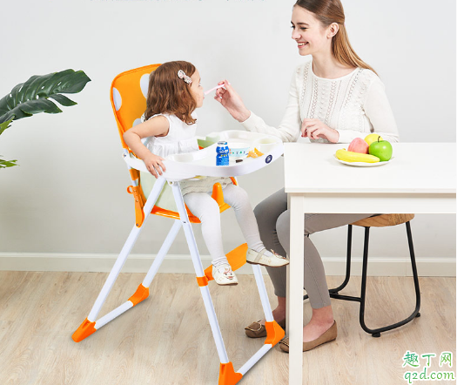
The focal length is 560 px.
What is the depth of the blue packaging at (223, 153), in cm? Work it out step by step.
Edge pixels: (222, 141), (222, 165)
Real span ≈ 7.7 cm
Span in pixels = 165 − 141 = 24 px
Depth = focal length × real span / span in pixels = 560 × 7.7 / 24 = 179.7 cm
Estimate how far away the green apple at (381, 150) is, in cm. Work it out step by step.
Edge pixels: (370, 144), (391, 158)
Real span ≈ 7.8 cm
Span in pixels = √((391 − 370)² + (158 − 144)²) = 25 px
Depth = focal length × real span / span in pixels = 560 × 7.8 / 25 = 174.7 cm
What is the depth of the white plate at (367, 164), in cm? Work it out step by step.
Edge pixels: (333, 156), (394, 158)
Real span ≈ 18.7 cm
Span in pixels = √((394 − 333)² + (158 − 156)²) = 61 px
Depth = focal length × real span / span in pixels = 560 × 18.7 / 61 = 171.7 cm
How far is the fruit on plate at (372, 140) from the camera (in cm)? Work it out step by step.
Edge pixels: (365, 141), (379, 135)
Real span ≈ 5.3 cm
Span in pixels = √((379 − 365)² + (141 − 135)²) = 15 px
Depth = focal length × real span / span in pixels = 560 × 5.3 / 15 = 197.9 cm
